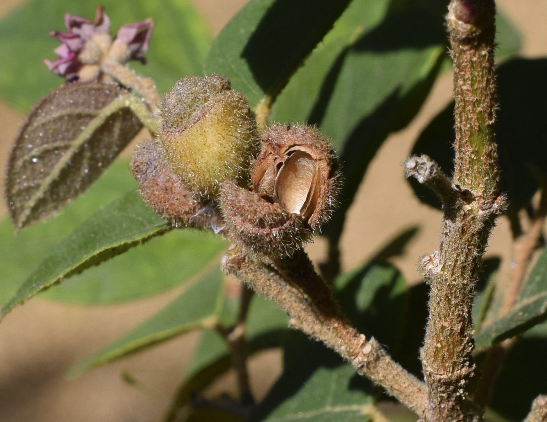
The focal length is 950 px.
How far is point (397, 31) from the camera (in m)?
0.113
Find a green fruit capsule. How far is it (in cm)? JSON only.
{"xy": [208, 133], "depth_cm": 7.4}
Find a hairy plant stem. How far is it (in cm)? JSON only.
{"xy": [324, 320], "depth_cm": 8.1}
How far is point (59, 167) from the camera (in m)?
0.090
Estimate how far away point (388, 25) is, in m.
0.113
